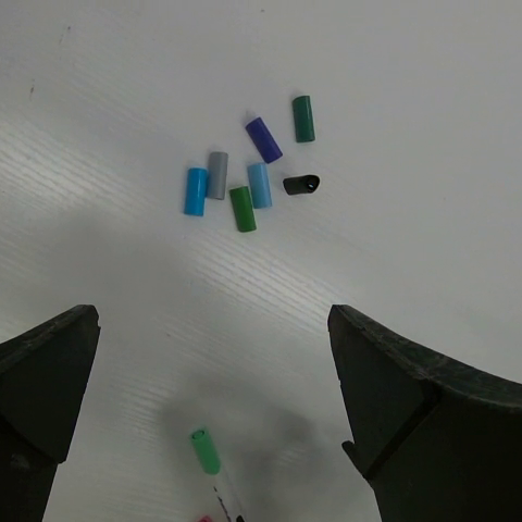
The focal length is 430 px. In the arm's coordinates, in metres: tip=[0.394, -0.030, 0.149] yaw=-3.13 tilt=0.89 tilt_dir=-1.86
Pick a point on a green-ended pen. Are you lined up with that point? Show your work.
Green-ended pen: pixel (202, 443)
Spot straight below the gripper: (151, 282)
Offset right in the image ≈ 0.033 m
Offset up in the image ≈ -0.112 m
Image right, in the arm's axes = (cos(yaw), sin(yaw)) = (cos(-3.13), sin(-3.13)) = (-1.000, -0.012)
Image up, in the arm's axes = (-sin(yaw), cos(yaw)) = (0.012, -1.000)
Move = offset right × image right + offset up × image up = 0.033 × (-1.000, -0.012) + (-0.112) × (0.012, -1.000) = (-0.034, 0.112) m
New position = tip + move = (0.394, -0.030) + (-0.034, 0.112) = (0.360, 0.082) m
Distance to move = √((-0.034)² + 0.112²) = 0.117 m
Lined up (within 0.02 m)? 0.117 ≥ 0.02, so no
